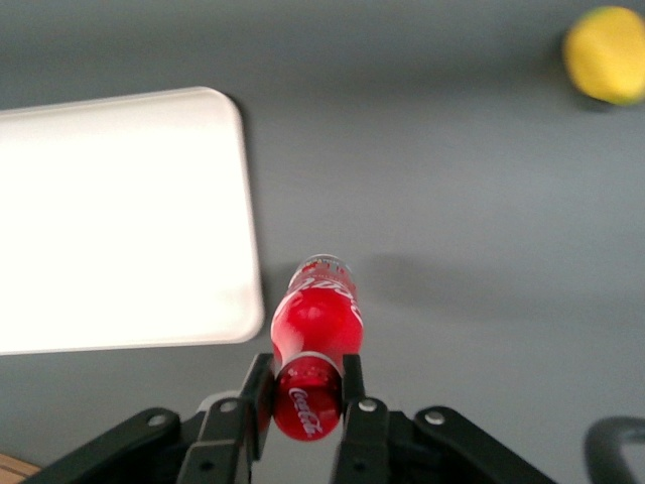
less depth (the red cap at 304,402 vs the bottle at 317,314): The red cap
